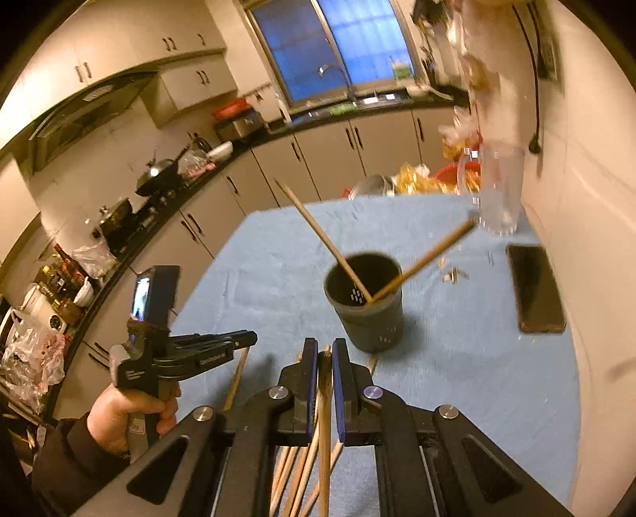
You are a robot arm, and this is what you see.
Q1. Please report the distance between the lens and the blue cloth at (x=477, y=378). Measure in mm.
A1. 222

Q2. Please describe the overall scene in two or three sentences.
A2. A gripper with black jaws holds a wooden stick over a blue-covered table in a kitchen, where more sticks lie loose and two stand in a dark cup. A hand at the left holds another black device with a lit screen. Pale cabinets and a dark countertop run around the room beneath a window.

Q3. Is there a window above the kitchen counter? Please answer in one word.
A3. Yes

Q4. Which is more close to camera, point (x=243, y=160) or the loose chopsticks at (x=298, y=477)?
A4. loose chopsticks at (x=298, y=477)

Q5. So how far is the blue cloth at (x=477, y=378) from the dark cylindrical holder at (x=368, y=318)? Measure in mm.
A5. 152

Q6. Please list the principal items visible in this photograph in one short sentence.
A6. The view includes chopsticks, a dark cup, a phone, a clear glass mug, a blue-covered table, kitchen cabinets, a hand holding a device, and gripper jaws.

